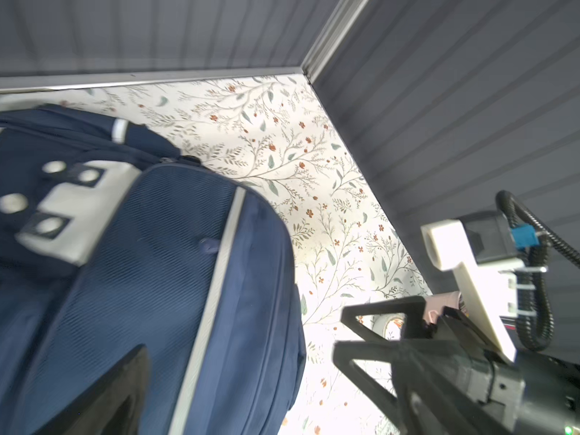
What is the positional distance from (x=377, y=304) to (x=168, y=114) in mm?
426

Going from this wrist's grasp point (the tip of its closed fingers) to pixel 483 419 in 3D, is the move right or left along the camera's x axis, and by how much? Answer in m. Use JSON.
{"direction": "right", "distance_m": 0.055}

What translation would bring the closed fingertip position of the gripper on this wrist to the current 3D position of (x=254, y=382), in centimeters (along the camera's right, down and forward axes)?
(-2.2, 8.4, 11.7)

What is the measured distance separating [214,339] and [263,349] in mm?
46

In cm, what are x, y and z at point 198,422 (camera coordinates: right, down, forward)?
(-7.3, 15.0, 18.6)

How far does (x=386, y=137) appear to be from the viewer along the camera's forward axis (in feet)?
1.98

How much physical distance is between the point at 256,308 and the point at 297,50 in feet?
1.98

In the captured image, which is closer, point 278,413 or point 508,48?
point 278,413

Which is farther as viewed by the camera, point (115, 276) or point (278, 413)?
point (278, 413)

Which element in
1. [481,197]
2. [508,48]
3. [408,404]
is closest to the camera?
[408,404]

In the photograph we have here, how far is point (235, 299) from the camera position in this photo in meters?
0.22

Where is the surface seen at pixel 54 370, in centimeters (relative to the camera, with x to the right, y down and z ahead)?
(-16.2, 9.8, 15.4)

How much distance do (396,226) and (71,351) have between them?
66.5 cm

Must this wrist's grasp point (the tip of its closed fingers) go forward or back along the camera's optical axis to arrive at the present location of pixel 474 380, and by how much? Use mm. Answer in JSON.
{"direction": "forward", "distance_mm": 53}

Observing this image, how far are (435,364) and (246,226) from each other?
176 millimetres

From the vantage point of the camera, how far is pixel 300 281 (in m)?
0.43

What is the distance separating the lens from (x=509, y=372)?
150 mm

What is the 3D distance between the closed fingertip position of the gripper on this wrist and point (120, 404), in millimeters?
50

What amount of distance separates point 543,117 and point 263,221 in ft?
1.58

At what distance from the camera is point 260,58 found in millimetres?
567

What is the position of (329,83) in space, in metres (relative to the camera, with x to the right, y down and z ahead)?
(0.102, -0.332, 0.657)

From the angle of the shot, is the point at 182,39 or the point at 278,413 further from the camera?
the point at 182,39

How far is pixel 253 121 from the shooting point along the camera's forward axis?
0.51m

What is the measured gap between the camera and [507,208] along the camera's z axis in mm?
204

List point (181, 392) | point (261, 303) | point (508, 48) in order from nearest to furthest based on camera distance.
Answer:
1. point (181, 392)
2. point (261, 303)
3. point (508, 48)

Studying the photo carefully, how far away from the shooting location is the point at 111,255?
19.1 centimetres

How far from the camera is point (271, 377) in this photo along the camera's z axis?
229 mm
